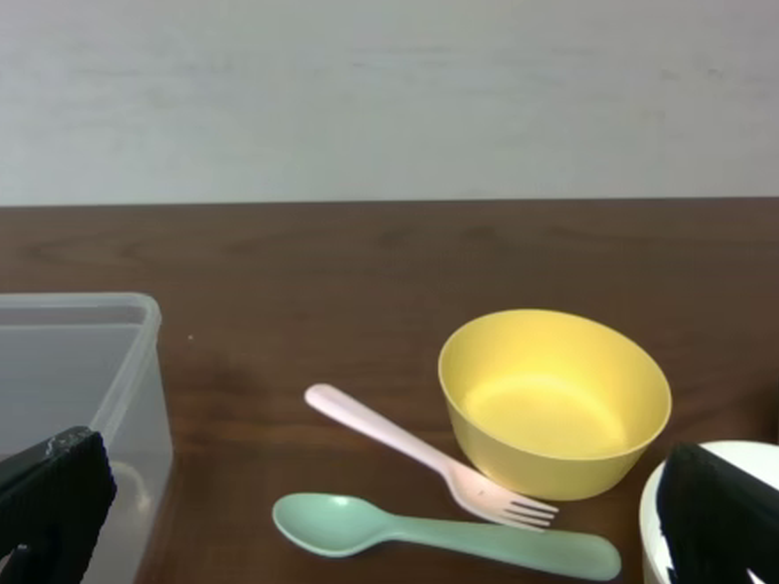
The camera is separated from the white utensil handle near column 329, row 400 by 35.1 centimetres.
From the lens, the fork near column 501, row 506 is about 28.5 centimetres away.
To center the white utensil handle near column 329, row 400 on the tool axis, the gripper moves 3.0 centimetres left and 14.5 centimetres down.
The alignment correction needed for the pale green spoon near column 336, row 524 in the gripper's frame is 2.0 centimetres left and 15.0 centimetres down.
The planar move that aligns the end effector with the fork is 6.1 centimetres right and 15.3 centimetres down.
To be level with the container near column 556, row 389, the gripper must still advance 22.5 centimetres.
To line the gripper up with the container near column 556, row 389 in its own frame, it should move 11.1 centimetres right and 14.4 centimetres down.
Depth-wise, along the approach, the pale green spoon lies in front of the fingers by 12.6 centimetres.
